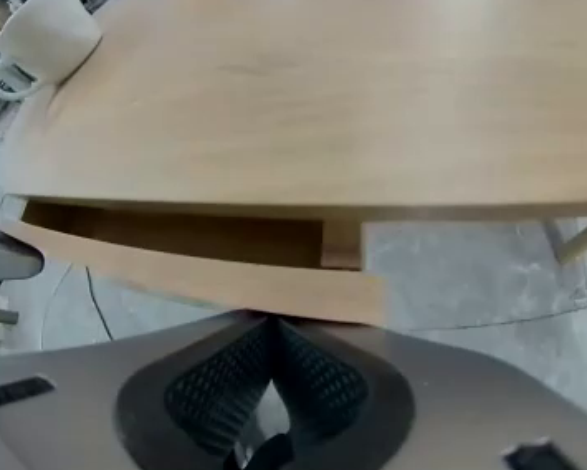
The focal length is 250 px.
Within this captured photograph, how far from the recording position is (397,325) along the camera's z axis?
1.531 ft

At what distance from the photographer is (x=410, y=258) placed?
48.8cm

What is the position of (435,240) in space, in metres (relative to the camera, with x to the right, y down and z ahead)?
(0.290, 0.021, 0.482)

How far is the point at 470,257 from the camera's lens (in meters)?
0.46

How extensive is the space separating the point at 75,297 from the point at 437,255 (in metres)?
1.12

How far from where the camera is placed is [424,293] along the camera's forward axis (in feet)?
1.53

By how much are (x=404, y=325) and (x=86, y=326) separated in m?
0.94

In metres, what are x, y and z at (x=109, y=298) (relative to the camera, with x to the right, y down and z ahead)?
(-0.570, 0.229, 0.676)

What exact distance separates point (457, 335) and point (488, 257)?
163mm

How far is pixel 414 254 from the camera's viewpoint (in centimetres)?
48.8

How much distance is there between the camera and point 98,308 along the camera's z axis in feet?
2.24

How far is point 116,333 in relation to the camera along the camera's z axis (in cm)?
64.3

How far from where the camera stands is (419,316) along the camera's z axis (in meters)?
0.46

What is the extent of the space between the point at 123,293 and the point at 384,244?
2.411 ft

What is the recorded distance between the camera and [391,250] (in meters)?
0.50

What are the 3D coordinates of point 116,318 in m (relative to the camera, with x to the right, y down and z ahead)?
(-0.527, 0.280, 0.655)

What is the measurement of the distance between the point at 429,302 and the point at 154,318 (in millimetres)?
657
